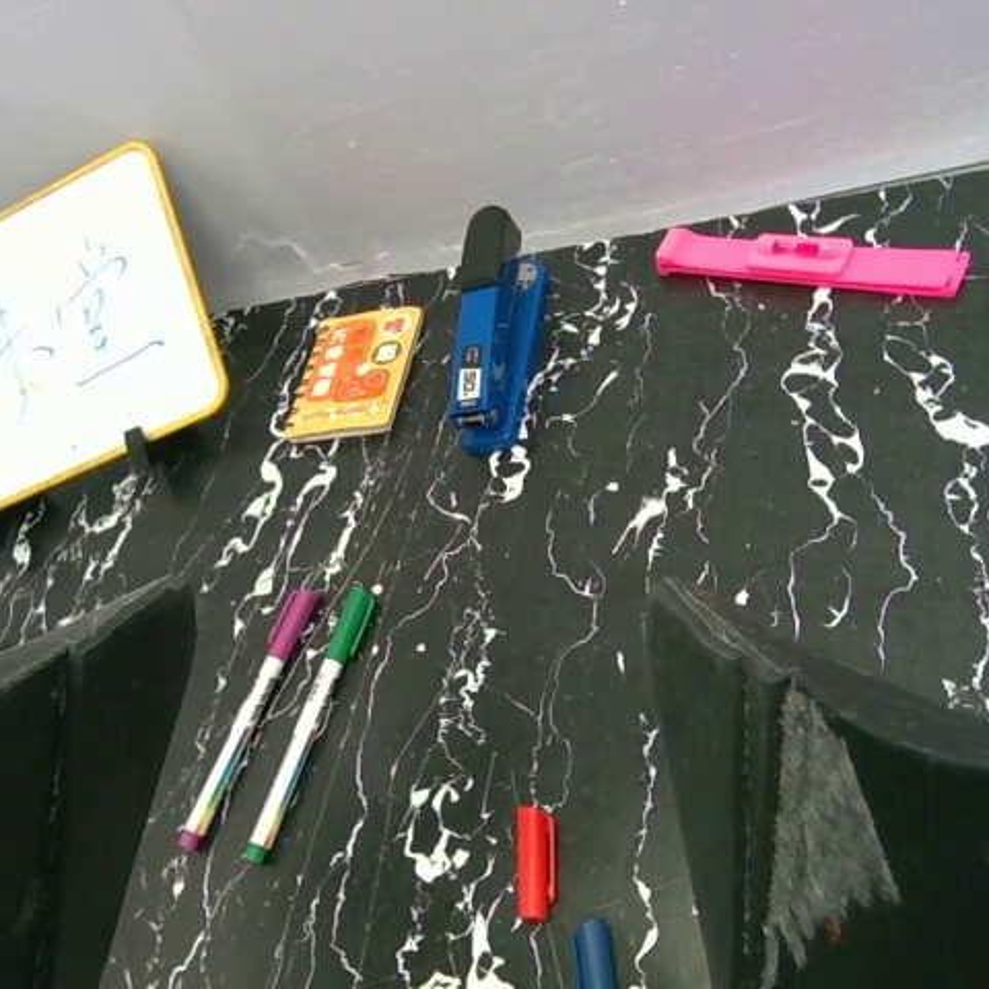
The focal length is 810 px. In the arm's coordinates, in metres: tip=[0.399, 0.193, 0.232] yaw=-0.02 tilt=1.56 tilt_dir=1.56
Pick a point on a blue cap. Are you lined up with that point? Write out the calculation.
Blue cap: at (592, 936)
Spot straight below the gripper: (679, 872)
Error right in the image ≈ -0.033 m
Error up in the image ≈ -0.020 m
Image right, in the arm's axes = (cos(yaw), sin(yaw)) = (cos(-0.02), sin(-0.02)) = (1.000, -0.020)
Image up, in the arm's axes = (-sin(yaw), cos(yaw)) = (0.020, 1.000)
Move = error right * image right + error up * image up = -0.033 * (1.000, -0.020) + (-0.020) * (0.020, 1.000) = (-0.033, -0.019) m
Target = tip + move = (0.399, 0.193) + (-0.033, -0.019) = (0.366, 0.174) m
Length of the move = sqrt((-0.033)^2 + (-0.019)^2) = 0.038 m
Lined up (within 0.02 m)? 0.038 >= 0.02, so no
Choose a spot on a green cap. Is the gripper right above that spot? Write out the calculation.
Green cap: at (359, 608)
Spot straight below the gripper: (679, 872)
Error right in the image ≈ -0.138 m
Error up in the image ≈ 0.143 m
Image right, in the arm's axes = (cos(yaw), sin(yaw)) = (cos(-0.02), sin(-0.02)) = (1.000, -0.020)
Image up, in the arm's axes = (-sin(yaw), cos(yaw)) = (0.020, 1.000)
Move = error right * image right + error up * image up = -0.138 * (1.000, -0.020) + 0.143 * (0.020, 1.000) = (-0.135, 0.146) m
Target = tip + move = (0.399, 0.193) + (-0.135, 0.146) = (0.264, 0.339) m
Length of the move = sqrt((-0.135)^2 + 0.146^2) = 0.199 m
Lined up (within 0.02 m)? 0.199 >= 0.02, so no
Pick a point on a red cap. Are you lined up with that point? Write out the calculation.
Red cap: at (536, 835)
Spot straight below the gripper: (679, 872)
Error right in the image ≈ -0.051 m
Error up in the image ≈ 0.018 m
Image right, in the arm's axes = (cos(yaw), sin(yaw)) = (cos(-0.02), sin(-0.02)) = (1.000, -0.020)
Image up, in the arm's axes = (-sin(yaw), cos(yaw)) = (0.020, 1.000)
Move = error right * image right + error up * image up = -0.051 * (1.000, -0.020) + 0.018 * (0.020, 1.000) = (-0.051, 0.019) m
Target = tip + move = (0.399, 0.193) + (-0.051, 0.019) = (0.348, 0.212) m
Length of the move = sqrt((-0.051)^2 + 0.019^2) = 0.054 m
Lined up (within 0.02 m)? 0.054 >= 0.02, so no
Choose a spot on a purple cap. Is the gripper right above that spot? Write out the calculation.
Purple cap: at (299, 606)
Spot straight below the gripper: (679, 872)
Error right in the image ≈ -0.175 m
Error up in the image ≈ 0.154 m
Image right, in the arm's axes = (cos(yaw), sin(yaw)) = (cos(-0.02), sin(-0.02)) = (1.000, -0.020)
Image up, in the arm's axes = (-sin(yaw), cos(yaw)) = (0.020, 1.000)
Move = error right * image right + error up * image up = -0.175 * (1.000, -0.020) + 0.154 * (0.020, 1.000) = (-0.172, 0.158) m
Target = tip + move = (0.399, 0.193) + (-0.172, 0.158) = (0.227, 0.351) m
Length of the move = sqrt((-0.172)^2 + 0.158^2) = 0.234 m
Lined up (within 0.02 m)? 0.234 >= 0.02, so no
